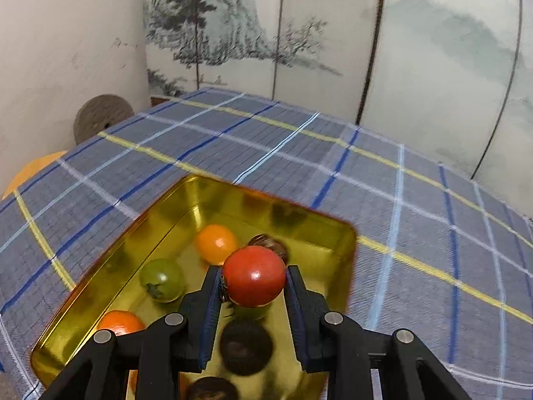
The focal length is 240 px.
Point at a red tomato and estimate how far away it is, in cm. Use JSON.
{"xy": [254, 277], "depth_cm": 10.5}
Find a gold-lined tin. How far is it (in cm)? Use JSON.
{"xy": [318, 225], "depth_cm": 22.5}
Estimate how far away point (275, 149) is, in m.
0.387
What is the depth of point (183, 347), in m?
0.069
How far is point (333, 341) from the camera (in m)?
0.069
